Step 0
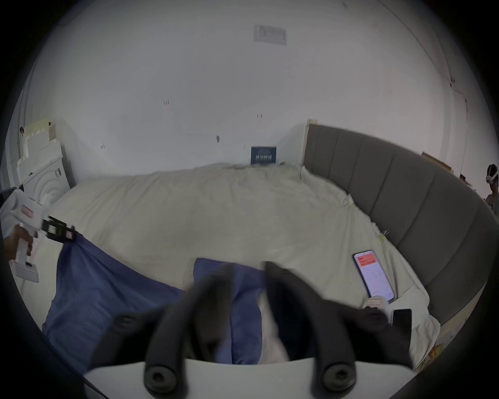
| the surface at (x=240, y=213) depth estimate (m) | 0.471 |
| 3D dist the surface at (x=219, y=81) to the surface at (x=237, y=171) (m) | 0.594 |
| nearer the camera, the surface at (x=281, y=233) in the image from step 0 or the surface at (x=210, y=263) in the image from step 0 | surface at (x=210, y=263) in the image from step 0 |
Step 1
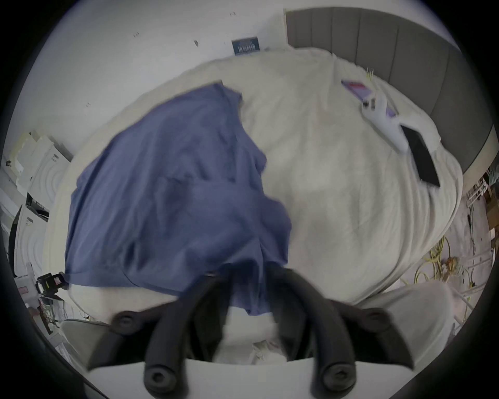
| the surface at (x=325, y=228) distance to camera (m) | 0.145 |
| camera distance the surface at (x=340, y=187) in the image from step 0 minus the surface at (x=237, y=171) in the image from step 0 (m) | -0.257 |
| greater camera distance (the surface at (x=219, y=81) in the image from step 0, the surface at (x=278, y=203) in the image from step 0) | surface at (x=219, y=81) in the image from step 0 |
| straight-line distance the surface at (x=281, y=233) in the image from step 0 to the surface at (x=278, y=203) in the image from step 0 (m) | 0.144 |
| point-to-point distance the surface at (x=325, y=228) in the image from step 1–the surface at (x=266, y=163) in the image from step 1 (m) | 0.109 |
